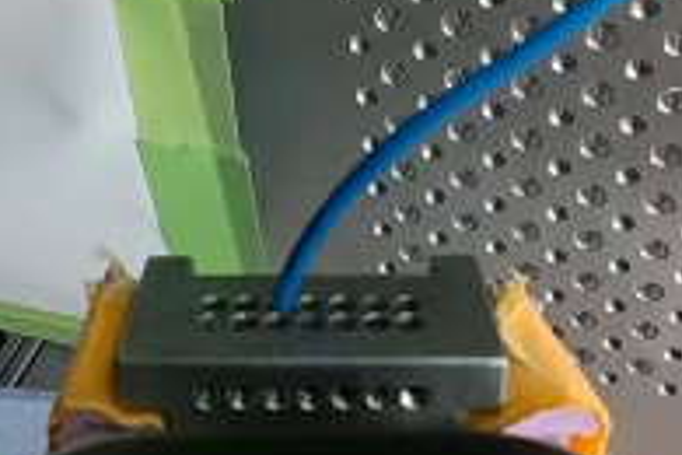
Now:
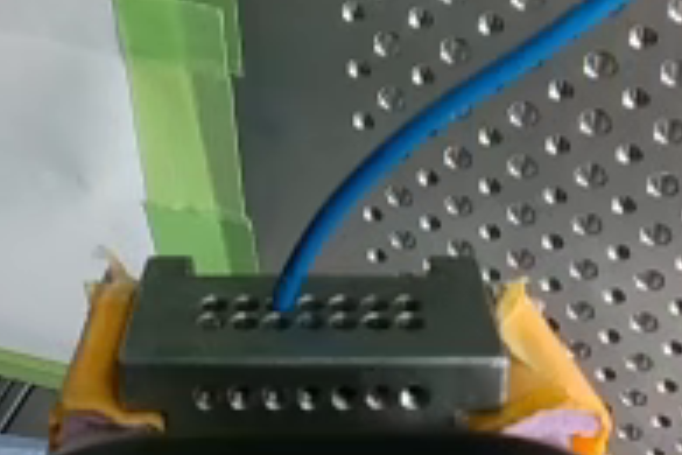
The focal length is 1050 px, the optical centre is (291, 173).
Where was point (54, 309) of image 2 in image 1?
[50, 258]
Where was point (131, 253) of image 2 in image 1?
[125, 196]
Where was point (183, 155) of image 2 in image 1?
[175, 89]
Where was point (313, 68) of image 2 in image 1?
out of view
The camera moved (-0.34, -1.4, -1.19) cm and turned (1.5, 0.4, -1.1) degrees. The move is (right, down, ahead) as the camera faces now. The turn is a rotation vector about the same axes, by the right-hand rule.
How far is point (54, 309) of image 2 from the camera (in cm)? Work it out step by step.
Match in image 1: (50, 258)
Lens distortion: small
Corrected for the turn = (50, 258) rotated by (-1.5, -0.4, 1.1) degrees = (40, 281)
Shift in y = 281 − 309 = -28 px
Pixels from centre = 281 − 173 = 108 px
Depth = (focal length × move down − pixels from centre × move ahead) / shift = (1050 × (-1.4) − 108 × (-1.19)) / (-28) = (-1470 − (-128.52)) / (-28) = -1341.48 / (-28) = 47.9 cm
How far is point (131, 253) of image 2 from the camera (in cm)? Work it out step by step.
Match in image 1: (125, 196)
Lens distortion: small
Corrected for the turn = (125, 196) rotated by (-1.5, -0.4, 1.1) degrees = (117, 220)
Shift in y = 220 − 253 = -33 px
Pixels from centre = 220 − 173 = 47 px
Depth = (focal length × move down − pixels from centre × move ahead) / shift = (1050 × (-1.4) − 47 × (-1.19)) / (-33) = (-1470 − (-55.93)) / (-33) = -1414.07 / (-33) = 42.9 cm
